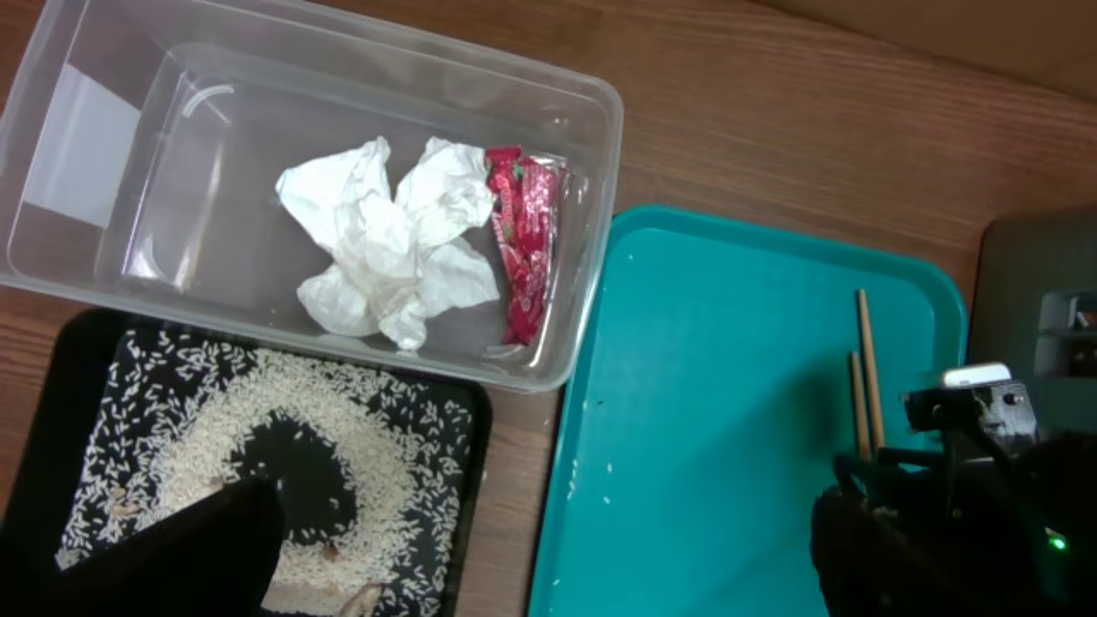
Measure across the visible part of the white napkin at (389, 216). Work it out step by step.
Real span: about 14.8 cm
Opposite edges: (374, 140), (417, 349)
Span in the image = sqrt((417 - 374)^2 + (349 - 140)^2) = 213 px
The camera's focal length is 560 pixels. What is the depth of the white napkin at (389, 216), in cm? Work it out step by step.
Depth = focal length * real span / span in the image = 560 * 14.8 / 213 = 38.9 cm
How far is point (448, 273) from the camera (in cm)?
38.1
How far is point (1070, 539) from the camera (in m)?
0.21
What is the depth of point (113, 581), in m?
0.06
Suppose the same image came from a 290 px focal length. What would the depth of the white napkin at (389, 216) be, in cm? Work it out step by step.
Depth = focal length * real span / span in the image = 290 * 14.8 / 213 = 20.2 cm
